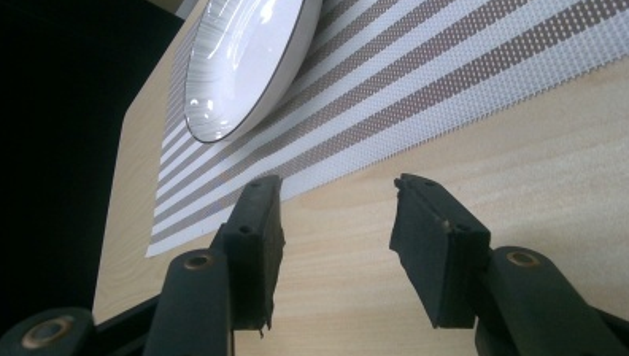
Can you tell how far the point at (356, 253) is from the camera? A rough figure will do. around 0.17 meters
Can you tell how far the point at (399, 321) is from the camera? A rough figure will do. around 0.15 meters
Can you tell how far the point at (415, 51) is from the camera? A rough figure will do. around 0.17 meters
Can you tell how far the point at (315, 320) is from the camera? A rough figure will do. around 0.18 meters
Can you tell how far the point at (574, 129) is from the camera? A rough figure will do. around 0.12 meters
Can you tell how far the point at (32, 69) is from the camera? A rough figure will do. around 1.21 meters
